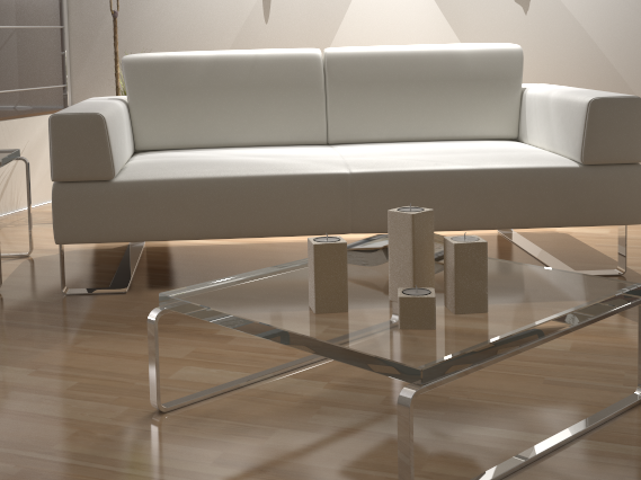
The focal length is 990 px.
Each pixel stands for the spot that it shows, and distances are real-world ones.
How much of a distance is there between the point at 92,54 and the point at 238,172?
228cm

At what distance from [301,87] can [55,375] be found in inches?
60.8

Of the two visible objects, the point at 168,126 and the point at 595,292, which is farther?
the point at 168,126

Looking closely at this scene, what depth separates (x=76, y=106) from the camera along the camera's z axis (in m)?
3.08

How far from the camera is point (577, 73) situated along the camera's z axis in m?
4.13

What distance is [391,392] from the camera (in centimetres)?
222

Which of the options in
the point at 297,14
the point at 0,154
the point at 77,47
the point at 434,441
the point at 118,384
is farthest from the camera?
the point at 77,47

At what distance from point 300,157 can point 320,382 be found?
1.02 meters

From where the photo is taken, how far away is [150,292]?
10.1 ft

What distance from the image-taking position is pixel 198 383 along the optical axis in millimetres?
2284

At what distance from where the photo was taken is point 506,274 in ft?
7.25

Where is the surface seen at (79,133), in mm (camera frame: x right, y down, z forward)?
(-704, -308, 2827)

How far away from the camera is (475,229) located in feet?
9.87

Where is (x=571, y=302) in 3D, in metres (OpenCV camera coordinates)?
(0.49, 0.12, 1.98)

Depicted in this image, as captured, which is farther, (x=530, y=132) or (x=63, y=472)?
(x=530, y=132)

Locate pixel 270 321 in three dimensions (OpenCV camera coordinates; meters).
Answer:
(-0.09, 0.15, 1.87)

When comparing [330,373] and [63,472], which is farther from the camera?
[330,373]

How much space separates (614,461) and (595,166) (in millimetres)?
1324

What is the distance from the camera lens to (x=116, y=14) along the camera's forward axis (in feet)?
13.7

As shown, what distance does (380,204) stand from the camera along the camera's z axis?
296 cm

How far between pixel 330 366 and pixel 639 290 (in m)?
0.72

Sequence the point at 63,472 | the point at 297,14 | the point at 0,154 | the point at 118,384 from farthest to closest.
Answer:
the point at 297,14 > the point at 0,154 > the point at 118,384 > the point at 63,472

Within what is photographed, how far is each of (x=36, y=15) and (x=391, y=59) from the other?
89.9 inches
